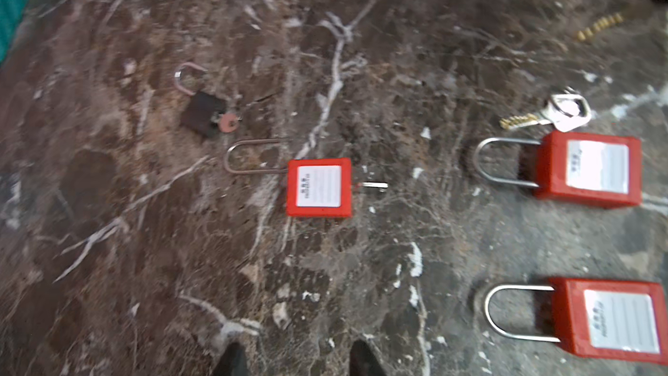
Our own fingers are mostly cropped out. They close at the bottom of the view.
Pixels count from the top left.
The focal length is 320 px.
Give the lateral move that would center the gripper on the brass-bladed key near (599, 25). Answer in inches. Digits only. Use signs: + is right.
+8.5

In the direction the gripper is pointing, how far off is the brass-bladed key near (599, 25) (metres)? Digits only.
0.181

